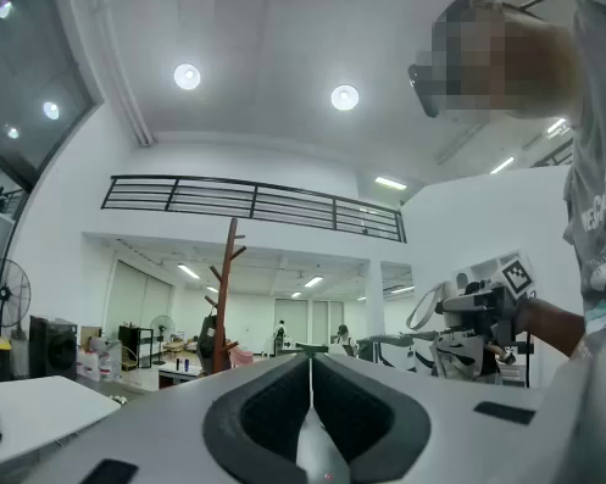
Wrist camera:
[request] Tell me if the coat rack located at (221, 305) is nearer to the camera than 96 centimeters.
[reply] yes
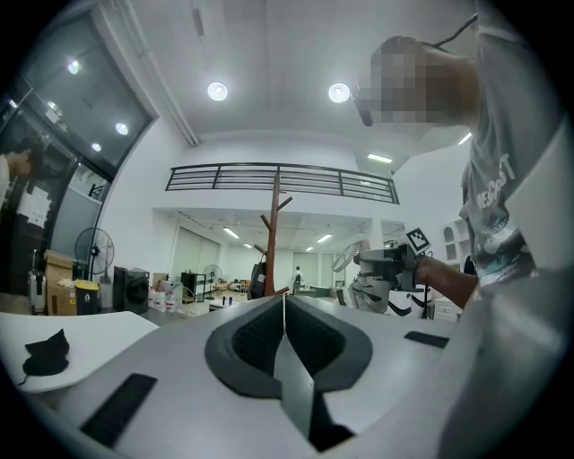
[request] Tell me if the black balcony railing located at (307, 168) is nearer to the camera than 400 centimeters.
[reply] yes
